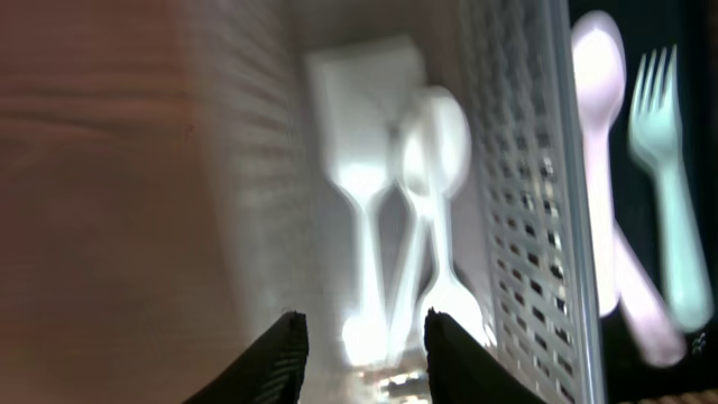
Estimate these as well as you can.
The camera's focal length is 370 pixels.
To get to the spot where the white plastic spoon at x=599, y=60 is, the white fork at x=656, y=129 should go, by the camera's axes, 0.036 m left, 0.039 m up and 0.004 m back.
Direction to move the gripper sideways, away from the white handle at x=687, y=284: left.
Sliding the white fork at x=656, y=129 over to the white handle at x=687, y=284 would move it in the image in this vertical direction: down.
